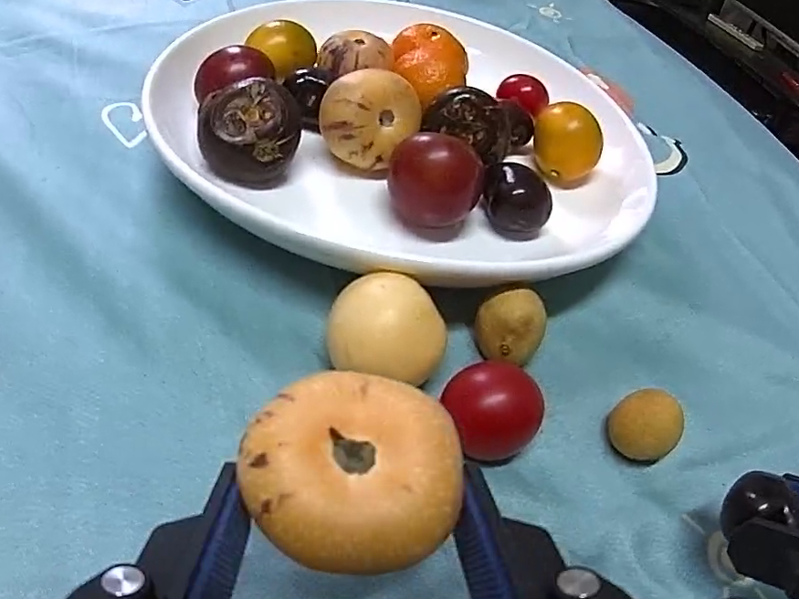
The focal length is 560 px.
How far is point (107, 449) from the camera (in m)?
0.159
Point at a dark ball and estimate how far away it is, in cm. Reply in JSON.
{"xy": [761, 502], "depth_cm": 12.7}
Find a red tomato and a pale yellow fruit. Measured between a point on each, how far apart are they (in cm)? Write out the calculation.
Red tomato: pixel (493, 411), depth ≈ 15.9 cm
Pale yellow fruit: pixel (386, 329), depth ≈ 16.9 cm
Offset in the image plane ≈ 3.9 cm
Depth offset = 16.9 - 15.9 = 1.0 cm
Straight-line distance = √(offset in the image plane² + depth offset²) = √(3.9² + 1.0²) = 4.0 cm
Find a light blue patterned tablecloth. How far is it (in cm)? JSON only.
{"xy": [30, 228], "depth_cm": 21.3}
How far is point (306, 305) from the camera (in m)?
0.204
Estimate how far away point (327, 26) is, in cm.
32.2
